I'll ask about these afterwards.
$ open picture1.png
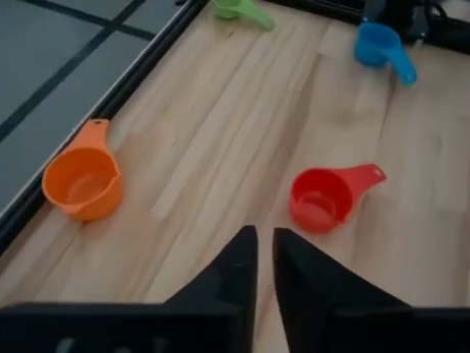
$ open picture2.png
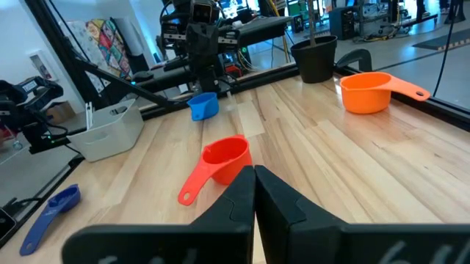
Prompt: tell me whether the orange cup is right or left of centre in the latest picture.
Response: right

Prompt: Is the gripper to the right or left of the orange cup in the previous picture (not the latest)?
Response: right

